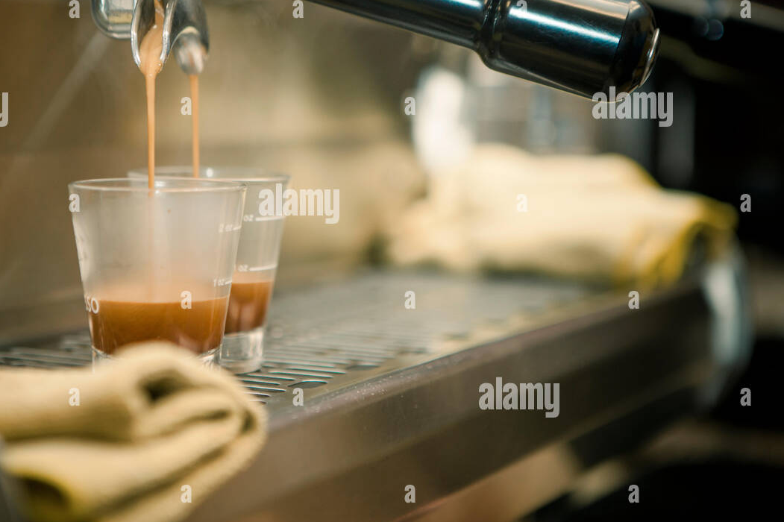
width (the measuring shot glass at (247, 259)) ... 6 centimeters
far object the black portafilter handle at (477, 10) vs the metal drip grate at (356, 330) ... the metal drip grate
